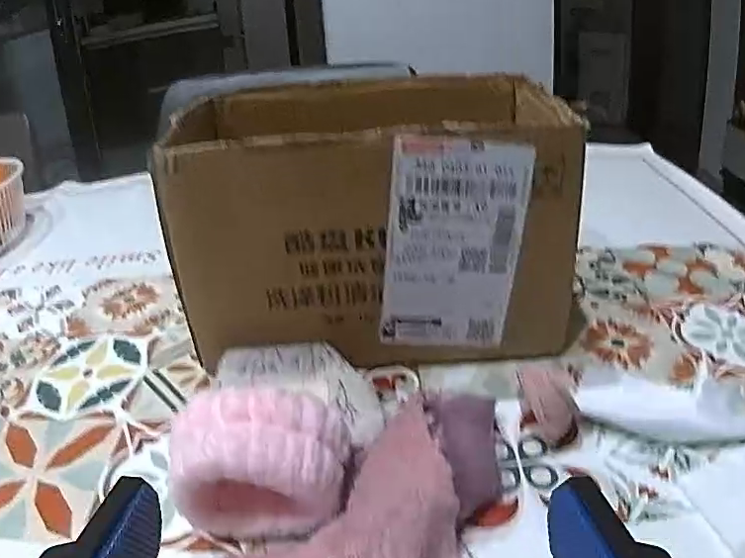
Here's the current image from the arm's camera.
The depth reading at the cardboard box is 30.9 centimeters.
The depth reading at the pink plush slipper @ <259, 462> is 24.6 centimeters.
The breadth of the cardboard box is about 23.0 centimeters.
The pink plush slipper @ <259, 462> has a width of 7.7 centimeters.
